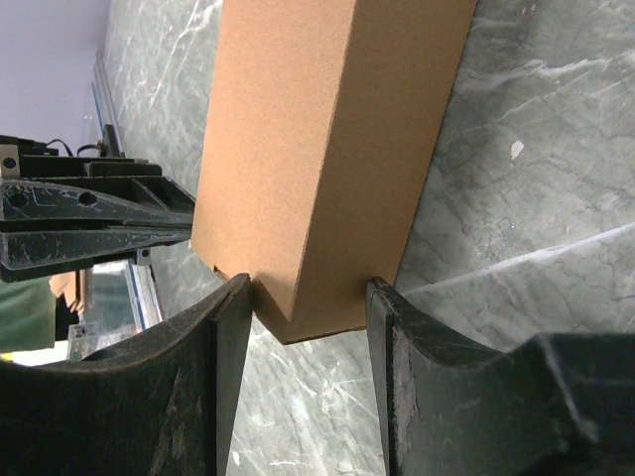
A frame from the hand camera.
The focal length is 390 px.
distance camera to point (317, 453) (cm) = 20
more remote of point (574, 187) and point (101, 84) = point (101, 84)
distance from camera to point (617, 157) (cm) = 10
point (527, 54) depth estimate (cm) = 12
